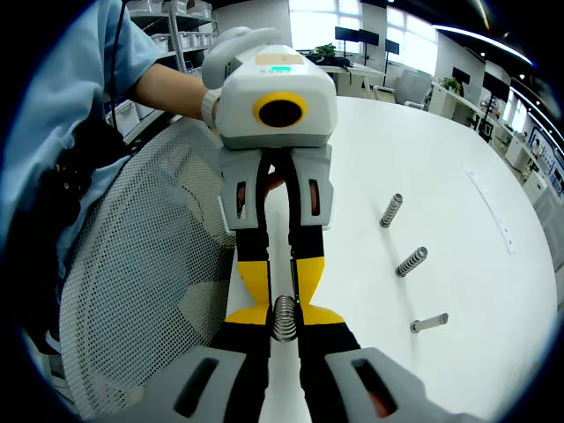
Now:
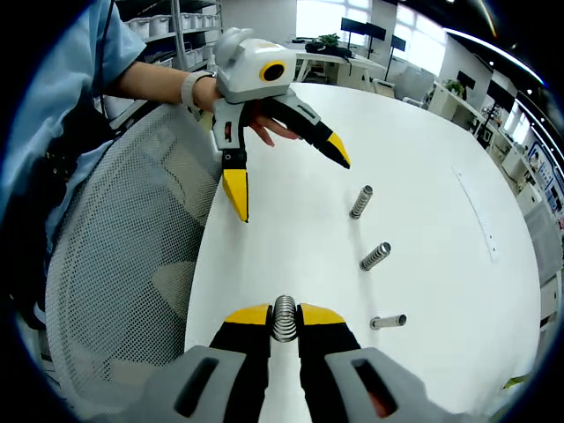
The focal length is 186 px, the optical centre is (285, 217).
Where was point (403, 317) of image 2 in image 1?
[445, 316]
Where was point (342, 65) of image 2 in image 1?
[341, 75]
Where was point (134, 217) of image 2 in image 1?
[156, 239]
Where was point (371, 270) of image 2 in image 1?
[406, 275]
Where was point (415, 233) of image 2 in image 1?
[440, 235]
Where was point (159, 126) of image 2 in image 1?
[177, 142]
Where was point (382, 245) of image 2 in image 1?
[420, 250]
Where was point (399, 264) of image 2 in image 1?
[434, 267]
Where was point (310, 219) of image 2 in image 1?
[343, 232]
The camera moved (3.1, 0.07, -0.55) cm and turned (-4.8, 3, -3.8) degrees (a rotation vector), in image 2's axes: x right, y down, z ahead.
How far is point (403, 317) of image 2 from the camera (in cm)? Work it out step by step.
Match in image 1: (445, 316)
Lens distortion: too large to triangulate
Estimated depth ≈ 13.2 cm
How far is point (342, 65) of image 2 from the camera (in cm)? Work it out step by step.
Match in image 1: (341, 75)
Lens distortion: too large to triangulate
Estimated depth ≈ 181.6 cm
